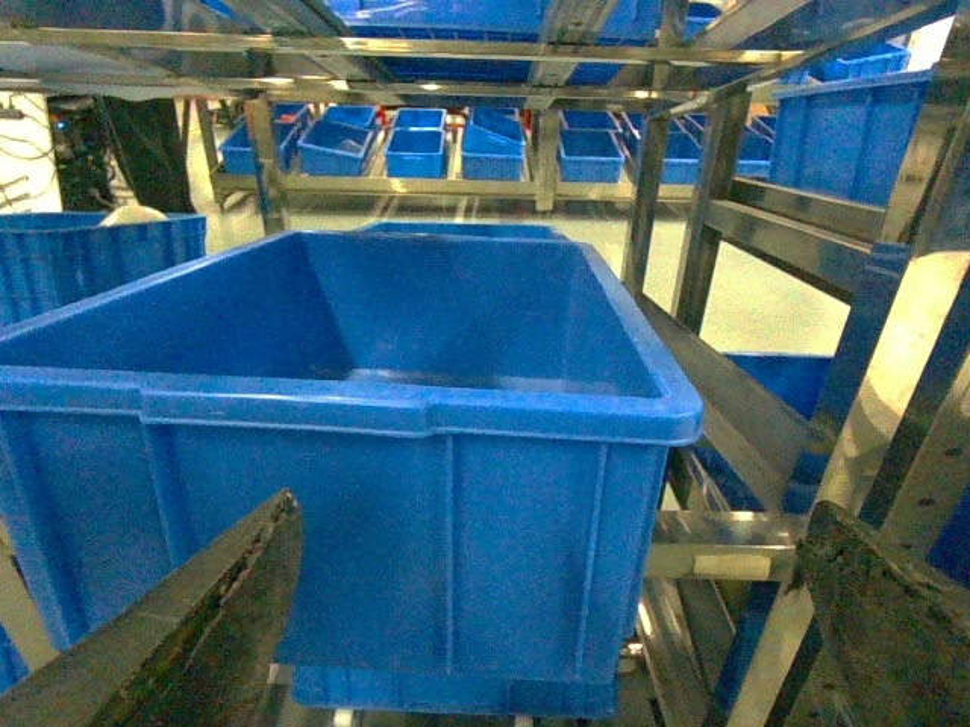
To line up with the large blue bin at column 381, row 456, the gripper must shift left.
The forward offset of the large blue bin at column 381, row 456 from the gripper's fingertips along the approach axis is 5 inches.
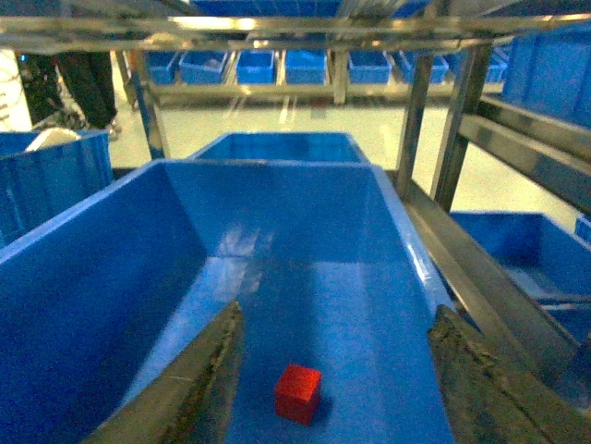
To line up with the magnetic block at column 297, row 393, the gripper must shift left.
The forward offset of the magnetic block at column 297, row 393 from the gripper's fingertips along the approach axis is 5 inches.
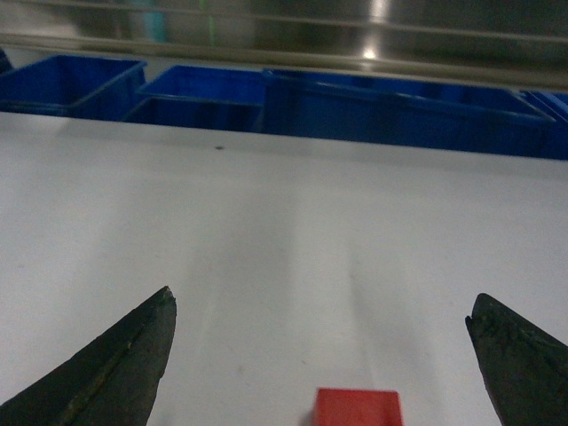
To line up with the red magnetic block at column 357, row 406, the gripper must shift right.
